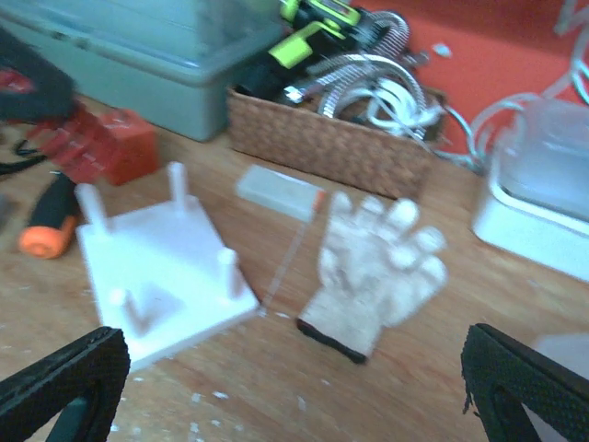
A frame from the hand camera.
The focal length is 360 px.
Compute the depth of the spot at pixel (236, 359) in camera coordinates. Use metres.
0.290 m
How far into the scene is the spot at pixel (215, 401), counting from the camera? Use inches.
10.5 in
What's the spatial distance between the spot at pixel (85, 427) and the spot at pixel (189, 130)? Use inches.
17.5 in
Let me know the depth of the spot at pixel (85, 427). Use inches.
3.2 in
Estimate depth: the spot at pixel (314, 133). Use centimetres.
42.2 cm
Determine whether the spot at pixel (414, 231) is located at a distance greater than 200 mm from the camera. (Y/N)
Y
